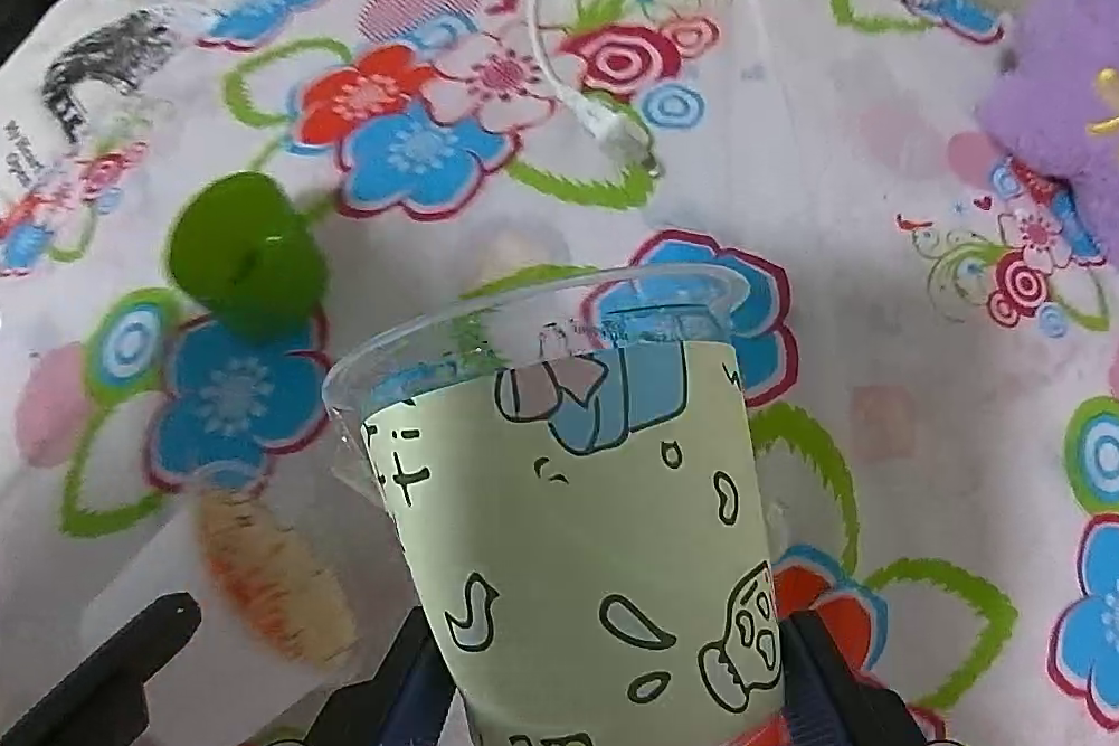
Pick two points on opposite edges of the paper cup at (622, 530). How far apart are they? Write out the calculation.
Real span ~ 5.1 cm
Edge pixels: (408, 568), (761, 506)
Span in the image = sqrt((761 - 408)**2 + (568 - 506)**2) = 358 px
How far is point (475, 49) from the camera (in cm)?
27.7
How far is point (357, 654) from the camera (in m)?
0.216
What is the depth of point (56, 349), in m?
0.241
